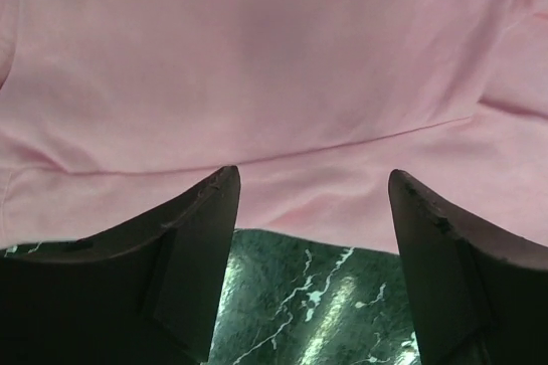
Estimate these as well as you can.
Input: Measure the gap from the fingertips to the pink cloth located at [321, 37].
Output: 0.067 m
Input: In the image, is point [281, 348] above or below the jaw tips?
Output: below
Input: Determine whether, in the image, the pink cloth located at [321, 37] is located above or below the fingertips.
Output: above
